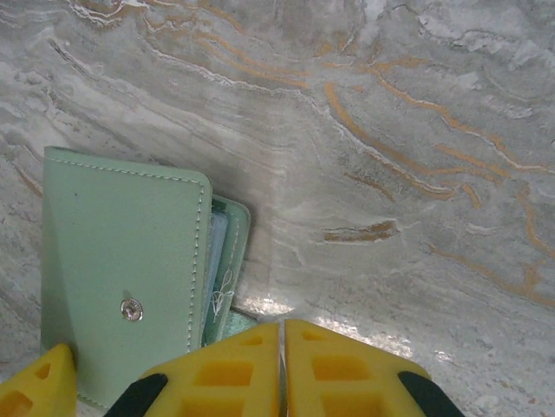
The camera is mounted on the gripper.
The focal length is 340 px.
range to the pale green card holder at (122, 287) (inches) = 4.6
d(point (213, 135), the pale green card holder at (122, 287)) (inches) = 2.4
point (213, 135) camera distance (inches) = 4.8
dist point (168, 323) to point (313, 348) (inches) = 2.3
